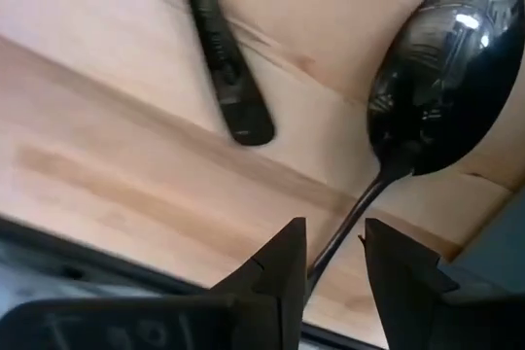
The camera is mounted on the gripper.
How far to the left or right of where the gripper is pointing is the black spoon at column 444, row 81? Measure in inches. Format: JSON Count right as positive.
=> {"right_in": 1.3}
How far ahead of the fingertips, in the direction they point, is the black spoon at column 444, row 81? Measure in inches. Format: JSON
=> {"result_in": 0.4}
